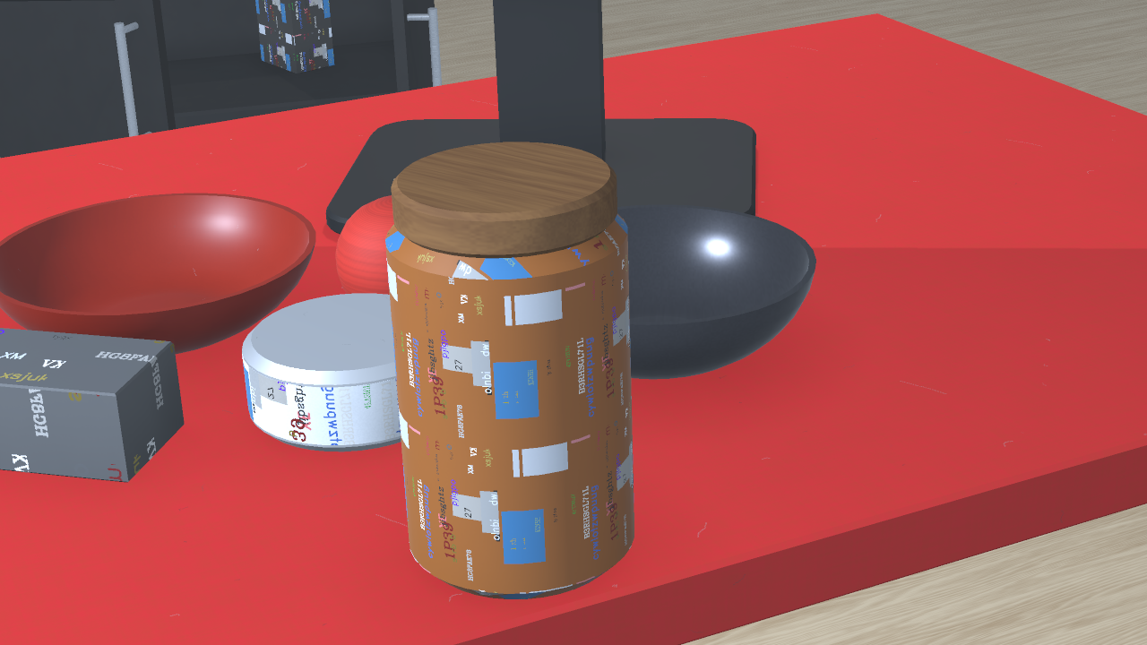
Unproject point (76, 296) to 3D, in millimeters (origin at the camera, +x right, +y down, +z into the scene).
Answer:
(-230, -12, 873)

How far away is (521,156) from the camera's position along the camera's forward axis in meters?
0.628

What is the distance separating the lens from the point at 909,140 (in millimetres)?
1064

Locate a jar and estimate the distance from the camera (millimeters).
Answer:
(513, 366), 594 millimeters

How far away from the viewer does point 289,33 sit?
2578 mm

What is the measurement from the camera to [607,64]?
1224 mm

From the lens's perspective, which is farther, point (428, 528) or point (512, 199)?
point (428, 528)

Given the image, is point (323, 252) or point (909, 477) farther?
point (323, 252)

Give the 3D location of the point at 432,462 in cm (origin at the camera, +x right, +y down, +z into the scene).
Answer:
(-4.6, 4.6, 62.0)

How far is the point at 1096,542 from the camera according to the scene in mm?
2137

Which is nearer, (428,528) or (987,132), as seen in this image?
(428,528)

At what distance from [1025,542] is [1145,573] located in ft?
0.450

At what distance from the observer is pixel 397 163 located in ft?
3.366

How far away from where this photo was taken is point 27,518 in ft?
2.291

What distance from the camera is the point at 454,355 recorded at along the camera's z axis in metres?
0.596

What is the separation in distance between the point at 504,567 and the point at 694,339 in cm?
15.8

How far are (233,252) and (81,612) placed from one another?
29.1 cm

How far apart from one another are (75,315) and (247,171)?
28.8 centimetres
